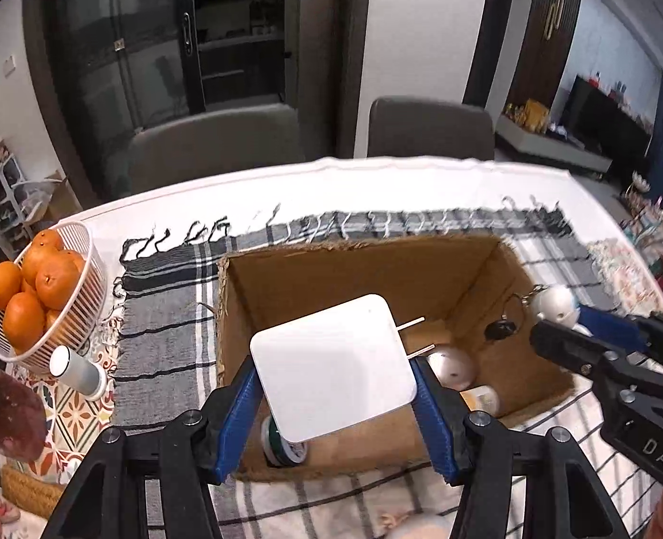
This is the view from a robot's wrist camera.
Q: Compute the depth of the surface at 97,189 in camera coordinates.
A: That's 127.0 cm.
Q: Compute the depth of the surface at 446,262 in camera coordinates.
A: That's 23.9 cm.
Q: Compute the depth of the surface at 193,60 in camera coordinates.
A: That's 94.8 cm.
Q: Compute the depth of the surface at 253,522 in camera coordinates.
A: That's 19.1 cm.
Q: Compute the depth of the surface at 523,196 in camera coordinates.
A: That's 55.2 cm.
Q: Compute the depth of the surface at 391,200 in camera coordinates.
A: That's 48.8 cm.
